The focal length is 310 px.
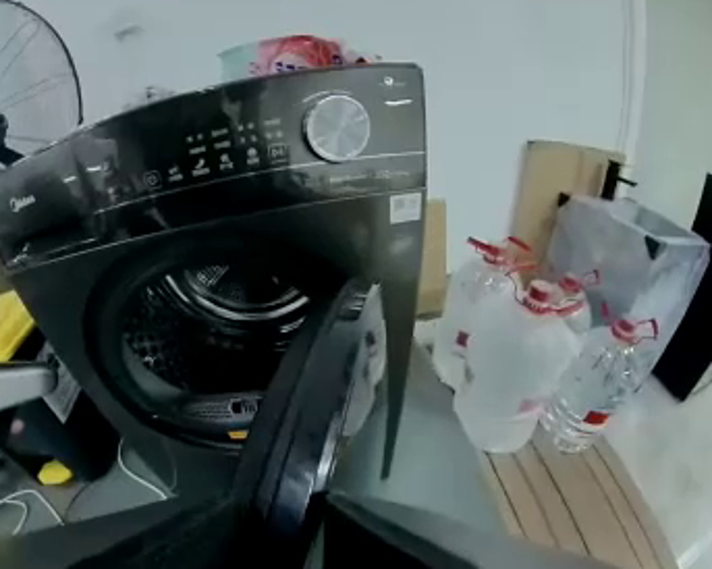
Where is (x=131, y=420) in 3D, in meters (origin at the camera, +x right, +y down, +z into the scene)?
(-0.421, 0.252, 0.460)

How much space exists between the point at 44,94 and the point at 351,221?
0.923m

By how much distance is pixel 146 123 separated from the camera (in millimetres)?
260

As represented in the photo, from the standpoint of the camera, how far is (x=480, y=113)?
3.593ft

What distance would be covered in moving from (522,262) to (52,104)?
4.403 ft

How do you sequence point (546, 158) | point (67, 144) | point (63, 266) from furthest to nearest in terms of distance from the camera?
point (546, 158)
point (63, 266)
point (67, 144)

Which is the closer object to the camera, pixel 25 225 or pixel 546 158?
pixel 25 225

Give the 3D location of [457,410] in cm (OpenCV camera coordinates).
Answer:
(34.0, 39.0, 96.7)

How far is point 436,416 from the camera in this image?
38.80 inches

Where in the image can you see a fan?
[3, 88]

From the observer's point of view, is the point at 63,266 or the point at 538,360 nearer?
the point at 63,266

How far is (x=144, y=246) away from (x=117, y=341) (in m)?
0.193

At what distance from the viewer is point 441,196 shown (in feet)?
3.968

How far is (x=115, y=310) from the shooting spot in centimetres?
35.8

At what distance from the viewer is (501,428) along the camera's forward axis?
0.847 meters

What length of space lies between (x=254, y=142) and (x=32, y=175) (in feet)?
0.886

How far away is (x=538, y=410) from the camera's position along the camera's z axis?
0.826 m

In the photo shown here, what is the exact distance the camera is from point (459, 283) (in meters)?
1.054
